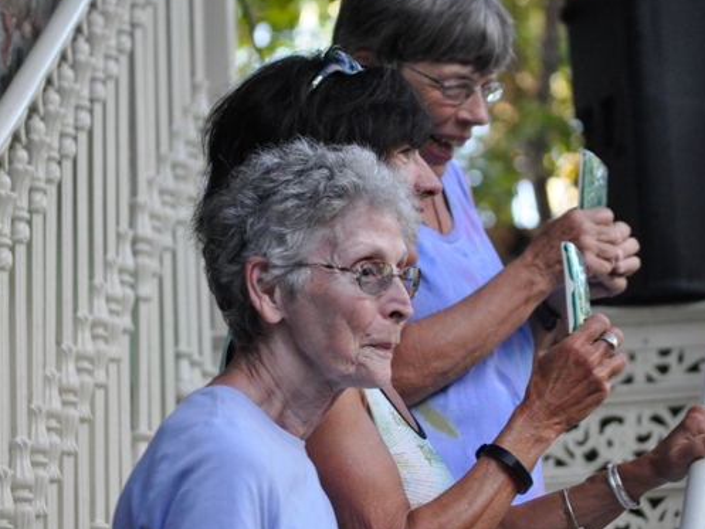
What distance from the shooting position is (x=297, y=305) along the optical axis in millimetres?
3293

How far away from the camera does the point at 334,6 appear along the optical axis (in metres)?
18.0

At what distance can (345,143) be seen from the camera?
365 centimetres

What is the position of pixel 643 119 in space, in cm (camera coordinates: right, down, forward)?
(113, -56, 838)

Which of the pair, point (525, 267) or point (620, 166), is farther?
point (620, 166)

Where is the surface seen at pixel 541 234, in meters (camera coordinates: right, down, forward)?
(0.40, -0.06, 4.57)

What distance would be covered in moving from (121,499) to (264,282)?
0.48 m

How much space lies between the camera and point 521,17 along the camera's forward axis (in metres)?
18.4

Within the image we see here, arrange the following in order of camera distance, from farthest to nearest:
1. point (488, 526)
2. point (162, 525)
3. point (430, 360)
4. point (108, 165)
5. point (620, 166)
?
point (620, 166) → point (108, 165) → point (430, 360) → point (488, 526) → point (162, 525)

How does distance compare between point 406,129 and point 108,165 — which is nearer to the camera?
point 406,129

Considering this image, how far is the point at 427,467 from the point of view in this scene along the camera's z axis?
3822mm

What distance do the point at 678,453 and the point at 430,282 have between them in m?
0.68

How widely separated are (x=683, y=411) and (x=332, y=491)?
386 cm

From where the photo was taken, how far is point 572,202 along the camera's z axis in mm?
16855

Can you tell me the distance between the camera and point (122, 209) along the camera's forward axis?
5834 mm

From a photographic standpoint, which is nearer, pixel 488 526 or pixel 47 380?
pixel 488 526

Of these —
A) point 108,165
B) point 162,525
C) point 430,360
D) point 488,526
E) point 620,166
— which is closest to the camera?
point 162,525

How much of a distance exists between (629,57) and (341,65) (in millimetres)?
4869

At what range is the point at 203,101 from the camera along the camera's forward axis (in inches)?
272

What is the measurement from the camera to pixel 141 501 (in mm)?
2861

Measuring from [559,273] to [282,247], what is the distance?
1.22 metres

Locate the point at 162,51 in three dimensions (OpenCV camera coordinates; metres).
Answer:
(-0.58, -0.64, 6.57)

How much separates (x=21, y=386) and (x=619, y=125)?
4404 mm
